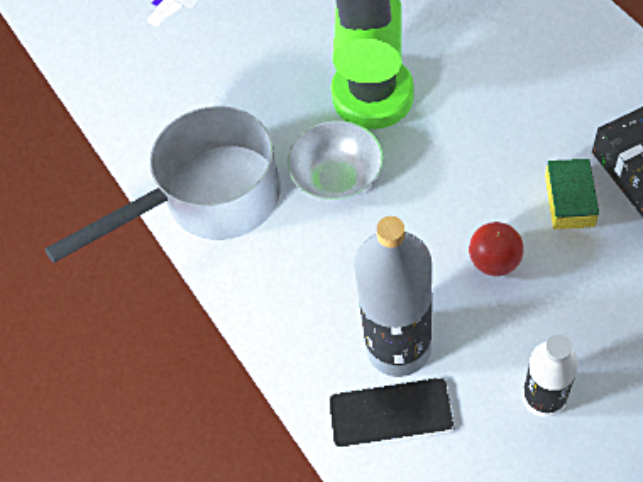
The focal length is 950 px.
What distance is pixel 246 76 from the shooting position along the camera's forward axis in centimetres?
152.8

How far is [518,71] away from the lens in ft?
4.866

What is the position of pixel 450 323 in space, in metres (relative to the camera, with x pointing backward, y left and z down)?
(-1.280, -0.175, 0.112)

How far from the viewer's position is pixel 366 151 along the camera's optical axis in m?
1.407

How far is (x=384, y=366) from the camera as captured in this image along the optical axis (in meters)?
1.228

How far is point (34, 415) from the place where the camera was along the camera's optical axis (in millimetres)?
2256

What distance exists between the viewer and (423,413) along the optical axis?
3.980 ft

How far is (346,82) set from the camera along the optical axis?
146.0 cm

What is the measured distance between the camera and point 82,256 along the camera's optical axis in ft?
8.059

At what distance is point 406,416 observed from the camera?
3.981 ft

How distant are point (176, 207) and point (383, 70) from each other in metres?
0.345

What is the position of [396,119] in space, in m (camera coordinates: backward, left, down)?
(-1.443, -0.115, -0.185)

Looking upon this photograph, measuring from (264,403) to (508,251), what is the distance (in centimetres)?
108.8

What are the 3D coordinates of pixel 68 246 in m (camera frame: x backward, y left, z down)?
(-1.260, 0.321, 0.006)
